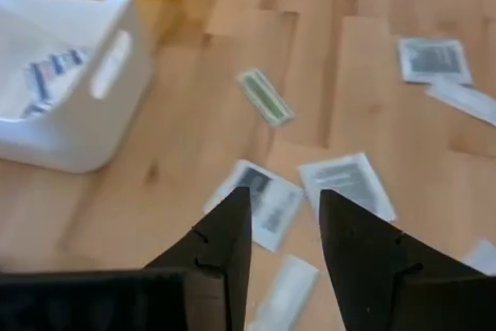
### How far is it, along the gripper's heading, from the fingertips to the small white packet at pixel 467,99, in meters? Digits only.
0.177

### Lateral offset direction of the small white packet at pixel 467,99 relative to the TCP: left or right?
right

